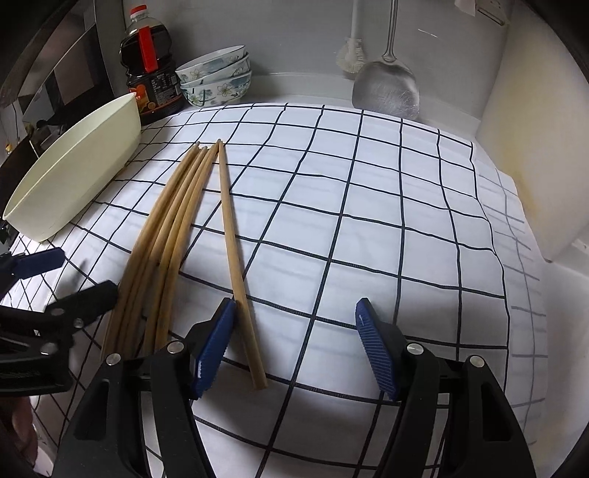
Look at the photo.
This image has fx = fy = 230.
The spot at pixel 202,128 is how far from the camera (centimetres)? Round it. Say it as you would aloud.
twenty-five centimetres
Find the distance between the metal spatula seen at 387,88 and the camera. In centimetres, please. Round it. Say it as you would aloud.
twenty-two centimetres
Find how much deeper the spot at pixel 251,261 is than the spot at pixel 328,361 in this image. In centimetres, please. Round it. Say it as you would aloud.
three centimetres
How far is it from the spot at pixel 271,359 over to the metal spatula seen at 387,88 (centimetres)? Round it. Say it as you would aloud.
thirty-one centimetres
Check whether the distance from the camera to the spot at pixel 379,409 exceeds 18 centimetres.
no
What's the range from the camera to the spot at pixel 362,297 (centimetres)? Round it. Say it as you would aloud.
thirteen centimetres
